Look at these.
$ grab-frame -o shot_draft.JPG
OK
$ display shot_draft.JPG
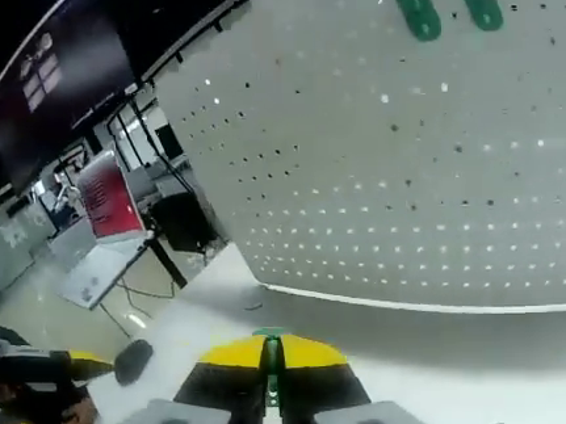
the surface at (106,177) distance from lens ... 62.2 centimeters.
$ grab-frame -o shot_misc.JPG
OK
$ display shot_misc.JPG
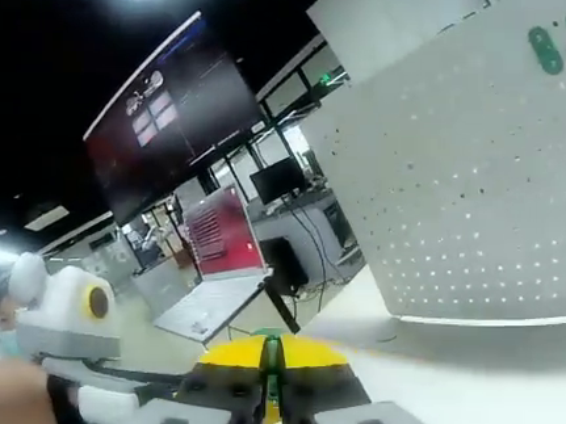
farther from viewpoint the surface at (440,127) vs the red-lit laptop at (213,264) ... The red-lit laptop at (213,264).
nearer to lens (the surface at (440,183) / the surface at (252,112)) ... The surface at (440,183).
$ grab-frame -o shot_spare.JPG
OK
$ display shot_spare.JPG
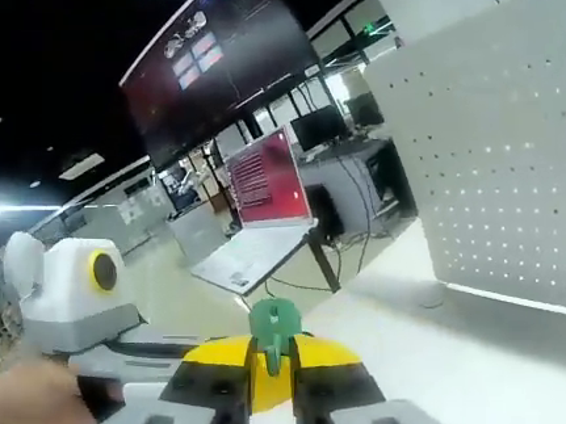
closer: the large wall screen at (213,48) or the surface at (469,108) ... The surface at (469,108).
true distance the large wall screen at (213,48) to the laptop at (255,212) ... 48.5 centimeters.
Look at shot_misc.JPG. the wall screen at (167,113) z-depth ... 62.1 centimeters.
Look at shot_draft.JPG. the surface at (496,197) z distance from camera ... 18.9 centimeters.
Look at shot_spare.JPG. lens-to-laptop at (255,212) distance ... 84.0 centimeters.
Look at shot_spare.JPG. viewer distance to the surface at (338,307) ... 51.6 centimeters.
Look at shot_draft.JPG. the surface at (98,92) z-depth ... 45.7 centimeters.
